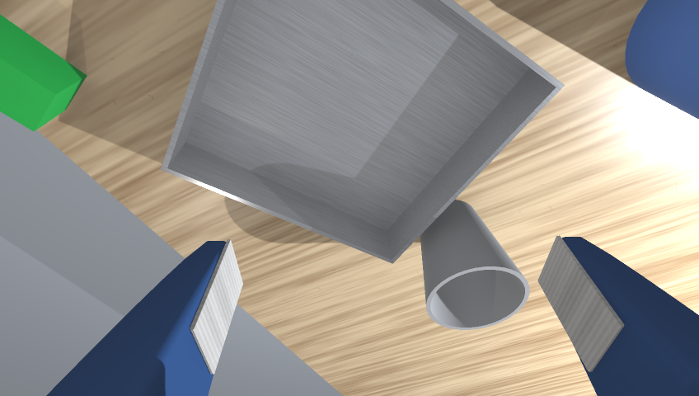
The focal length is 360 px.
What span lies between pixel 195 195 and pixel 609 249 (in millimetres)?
369

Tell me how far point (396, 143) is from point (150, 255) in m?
1.236

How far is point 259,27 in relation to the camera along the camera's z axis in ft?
0.670

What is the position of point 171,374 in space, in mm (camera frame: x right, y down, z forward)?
(-32, 32, 65)

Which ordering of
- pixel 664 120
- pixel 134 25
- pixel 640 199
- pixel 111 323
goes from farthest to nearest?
pixel 111 323 > pixel 640 199 > pixel 664 120 > pixel 134 25

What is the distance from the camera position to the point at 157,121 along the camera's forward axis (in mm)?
241

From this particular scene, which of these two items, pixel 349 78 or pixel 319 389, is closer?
pixel 349 78

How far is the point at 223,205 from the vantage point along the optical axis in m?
0.286

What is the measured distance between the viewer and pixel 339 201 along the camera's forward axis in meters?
0.283

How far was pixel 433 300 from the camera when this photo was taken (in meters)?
0.261

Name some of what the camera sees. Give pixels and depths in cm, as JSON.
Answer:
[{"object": "tray", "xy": [351, 112], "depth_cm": 23.8}, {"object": "cup", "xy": [462, 254], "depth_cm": 23.3}]

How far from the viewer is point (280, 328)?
392mm

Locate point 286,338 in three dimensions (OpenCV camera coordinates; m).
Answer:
(-0.072, 0.160, 0.405)

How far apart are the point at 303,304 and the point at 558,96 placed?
28.9 cm

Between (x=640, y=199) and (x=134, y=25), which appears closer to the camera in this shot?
(x=134, y=25)

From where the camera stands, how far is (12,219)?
111.6cm

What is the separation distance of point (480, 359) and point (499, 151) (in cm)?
33.0

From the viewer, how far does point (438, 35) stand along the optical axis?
210mm
